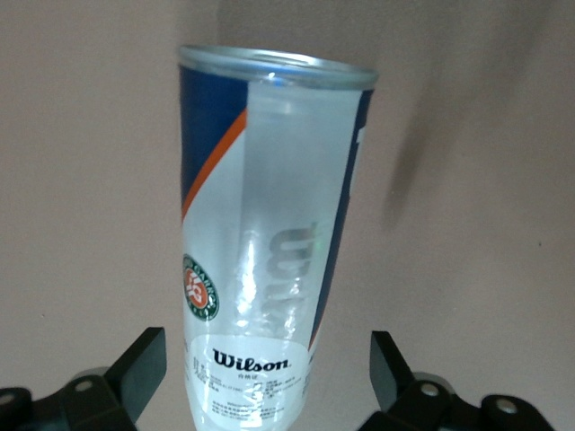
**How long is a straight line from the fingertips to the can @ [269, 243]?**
2.6 in

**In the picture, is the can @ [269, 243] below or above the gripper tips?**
above

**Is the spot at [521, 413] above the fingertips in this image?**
no

